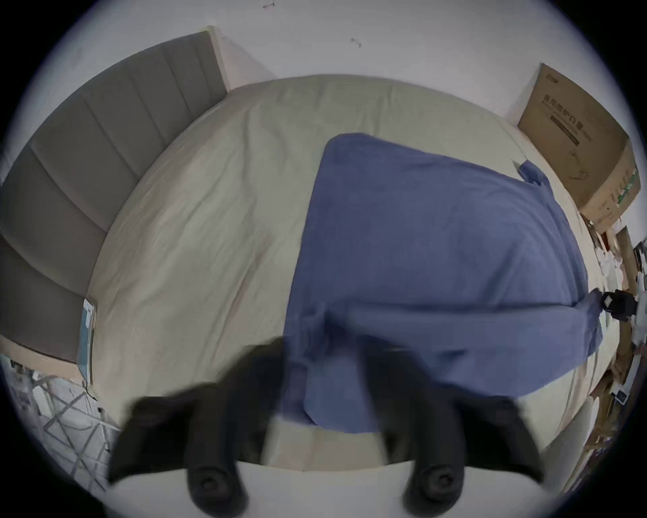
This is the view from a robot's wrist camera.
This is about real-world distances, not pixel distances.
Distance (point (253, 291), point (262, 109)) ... 47.4 centimeters.
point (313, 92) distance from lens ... 42.1 centimeters.
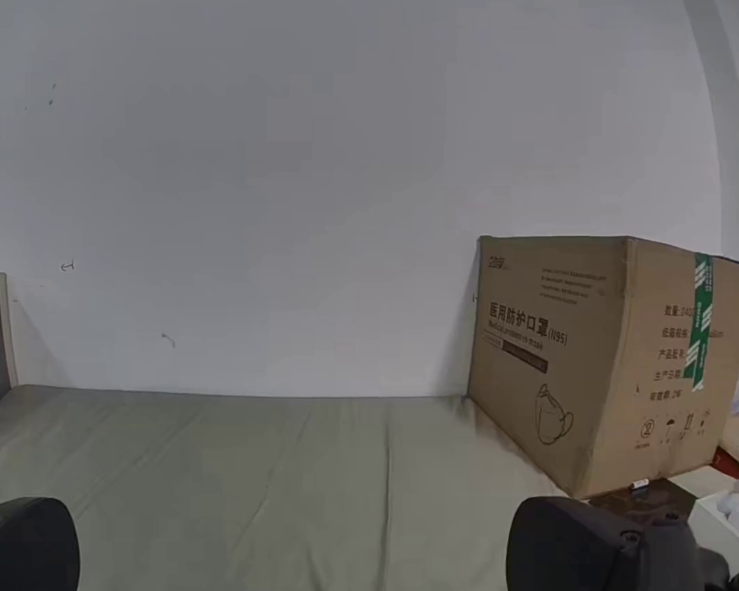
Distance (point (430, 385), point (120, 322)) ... 96.0 centimeters.
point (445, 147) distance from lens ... 111.5 centimeters.
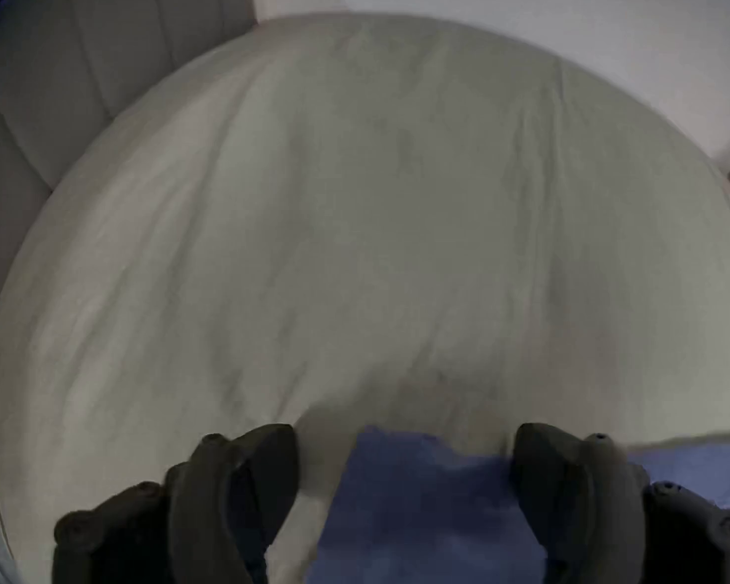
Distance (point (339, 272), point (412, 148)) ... 10.7 centimeters.
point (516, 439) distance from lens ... 9.6 centimeters.
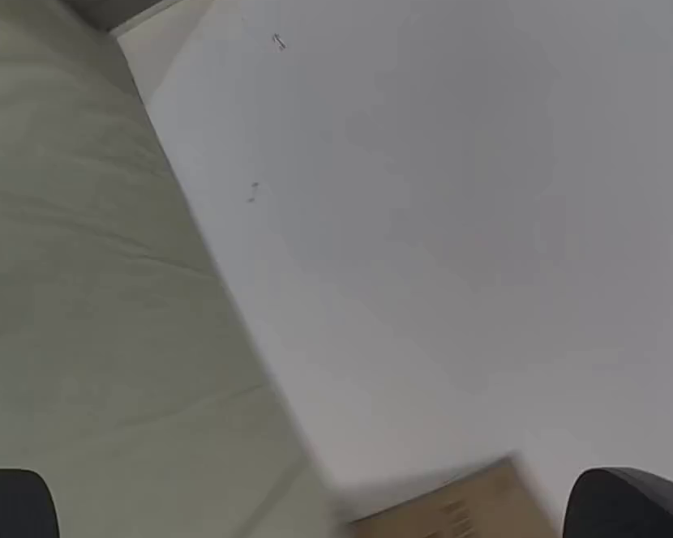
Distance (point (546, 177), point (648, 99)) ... 38.8 centimeters.
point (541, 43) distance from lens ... 100.6 centimeters.
